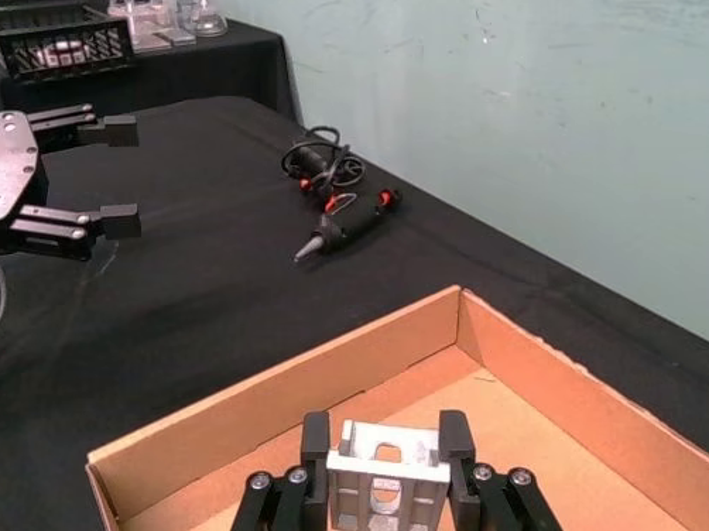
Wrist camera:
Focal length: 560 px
Seen from the camera, the point at [13, 475] lies at a depth of 263 millimeters.
In this image, the depth of the side table located at [225, 57] is roughly 1153 millimeters.
The depth of the point at [363, 331] is 286 millimeters.
The distance between the lens and the point at [424, 129] is 929 millimeters.
The distance between the lens and the point at [534, 497] is 133 millimeters.
